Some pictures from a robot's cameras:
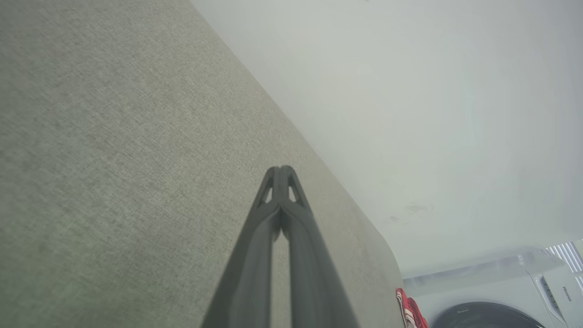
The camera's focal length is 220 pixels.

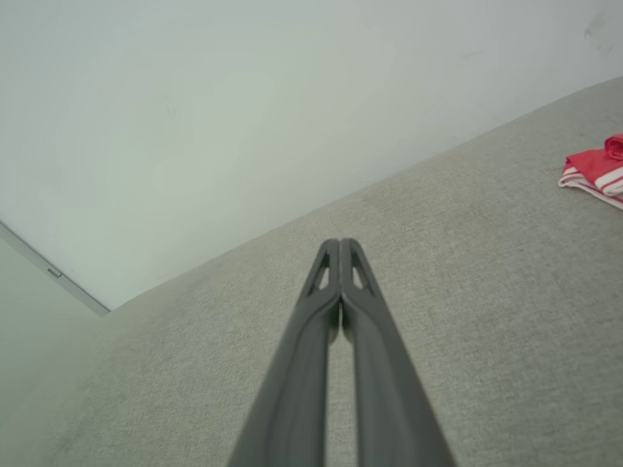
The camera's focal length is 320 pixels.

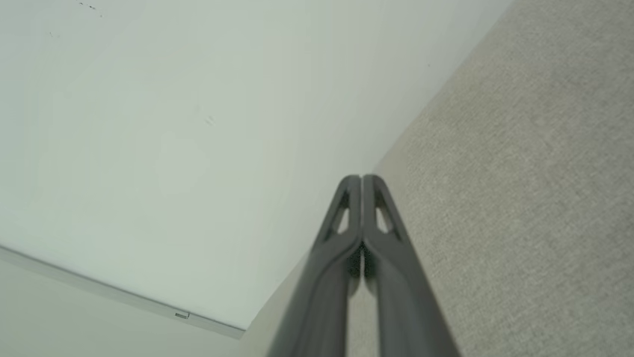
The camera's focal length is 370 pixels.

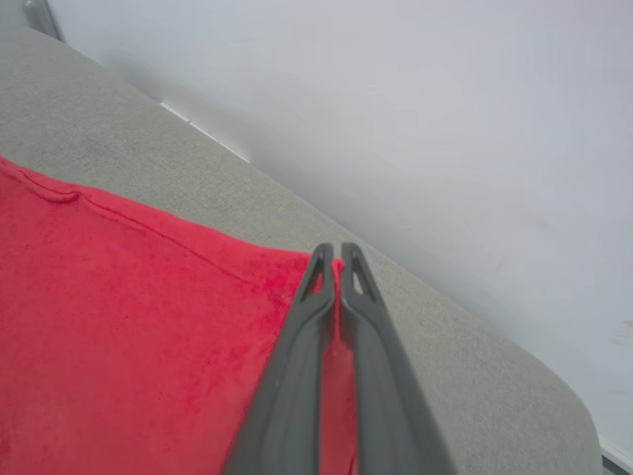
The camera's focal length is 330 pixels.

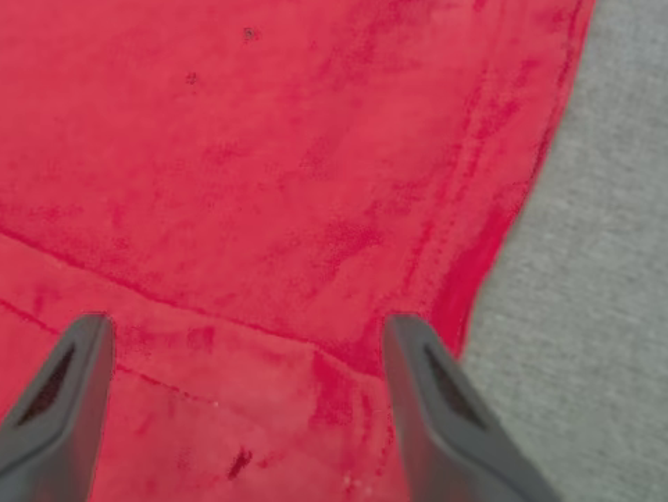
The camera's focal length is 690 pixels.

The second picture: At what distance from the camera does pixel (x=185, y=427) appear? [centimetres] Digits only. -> 27.5
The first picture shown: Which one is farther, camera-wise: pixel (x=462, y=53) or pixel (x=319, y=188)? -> pixel (x=462, y=53)
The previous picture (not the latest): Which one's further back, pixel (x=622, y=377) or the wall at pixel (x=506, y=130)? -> pixel (x=622, y=377)
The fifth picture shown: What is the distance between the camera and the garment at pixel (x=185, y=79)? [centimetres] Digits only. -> 16.5
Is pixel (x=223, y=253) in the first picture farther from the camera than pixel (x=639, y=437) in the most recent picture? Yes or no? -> Yes
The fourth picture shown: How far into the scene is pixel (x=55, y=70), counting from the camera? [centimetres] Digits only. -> 48.7
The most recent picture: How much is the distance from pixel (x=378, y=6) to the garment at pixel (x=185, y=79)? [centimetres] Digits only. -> 5.1
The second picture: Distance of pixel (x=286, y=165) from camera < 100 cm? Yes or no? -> Yes
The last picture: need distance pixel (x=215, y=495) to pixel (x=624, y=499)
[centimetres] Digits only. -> 7.8
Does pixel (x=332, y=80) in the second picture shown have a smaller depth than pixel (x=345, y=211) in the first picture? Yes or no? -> No
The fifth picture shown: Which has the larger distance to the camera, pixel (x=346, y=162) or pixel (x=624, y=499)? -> pixel (x=346, y=162)
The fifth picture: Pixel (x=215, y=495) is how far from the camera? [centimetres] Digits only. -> 12.5
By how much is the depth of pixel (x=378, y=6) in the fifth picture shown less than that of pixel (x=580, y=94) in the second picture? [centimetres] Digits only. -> 20.5
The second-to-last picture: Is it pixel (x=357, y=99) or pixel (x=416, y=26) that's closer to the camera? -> pixel (x=416, y=26)
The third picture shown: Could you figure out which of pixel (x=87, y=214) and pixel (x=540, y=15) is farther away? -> pixel (x=87, y=214)
